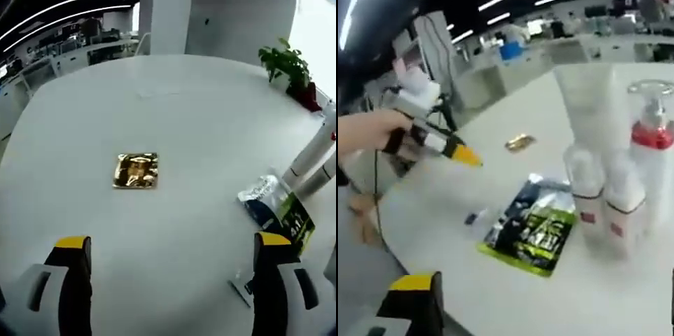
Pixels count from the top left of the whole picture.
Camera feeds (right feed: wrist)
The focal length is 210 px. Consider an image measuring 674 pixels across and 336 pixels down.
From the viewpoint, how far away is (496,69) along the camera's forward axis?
3015mm

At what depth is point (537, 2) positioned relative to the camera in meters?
3.66

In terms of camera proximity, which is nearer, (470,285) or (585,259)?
(585,259)

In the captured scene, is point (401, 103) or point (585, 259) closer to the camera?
point (585, 259)

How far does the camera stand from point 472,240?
0.31 m

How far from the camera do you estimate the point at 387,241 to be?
15.89 inches

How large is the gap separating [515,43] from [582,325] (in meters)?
3.35

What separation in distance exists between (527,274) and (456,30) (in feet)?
17.61

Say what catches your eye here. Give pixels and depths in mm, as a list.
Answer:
- white tube (591,106): 179 mm
- red-collared pump bottle (653,152): 145 mm

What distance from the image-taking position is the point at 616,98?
0.16 metres

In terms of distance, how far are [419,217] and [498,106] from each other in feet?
1.89

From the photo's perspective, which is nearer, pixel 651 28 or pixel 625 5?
pixel 651 28

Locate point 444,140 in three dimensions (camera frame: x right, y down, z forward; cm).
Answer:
(-10.2, -4.5, 34.6)

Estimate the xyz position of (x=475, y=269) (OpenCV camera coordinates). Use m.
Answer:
(-0.047, 0.134, 0.266)

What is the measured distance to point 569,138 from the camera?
44.1 centimetres

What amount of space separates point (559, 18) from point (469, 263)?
4.96 metres

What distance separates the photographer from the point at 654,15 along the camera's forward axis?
2.34m

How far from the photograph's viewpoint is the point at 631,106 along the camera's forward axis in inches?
18.32
